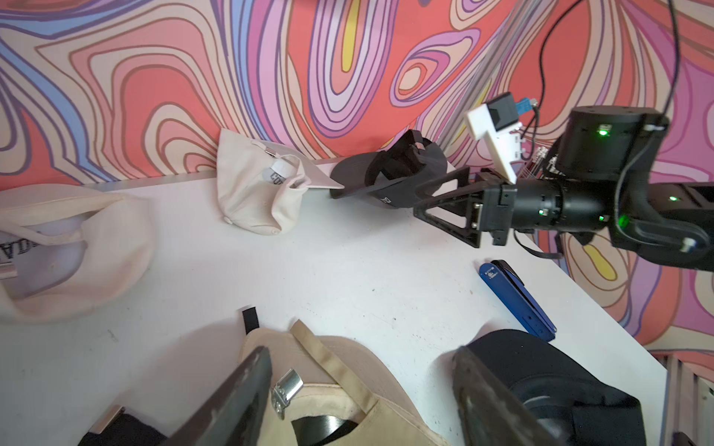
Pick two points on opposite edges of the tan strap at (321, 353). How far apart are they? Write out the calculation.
Real size ≈ 12.6 cm
Edge pixels: (294, 324), (372, 406)
Size in pixels = √((372 − 294)² + (406 − 324)²) = 113 px
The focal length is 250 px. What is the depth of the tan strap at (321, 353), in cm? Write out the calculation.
Distance from the camera = focal length × real size / size in pixels = 250 × 12.6 / 113 = 27.9 cm
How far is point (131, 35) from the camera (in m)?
0.304
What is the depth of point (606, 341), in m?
0.507
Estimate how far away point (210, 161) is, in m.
0.467
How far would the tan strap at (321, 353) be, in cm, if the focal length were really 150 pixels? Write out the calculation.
Distance from the camera = focal length × real size / size in pixels = 150 × 12.6 / 113 = 16.7 cm
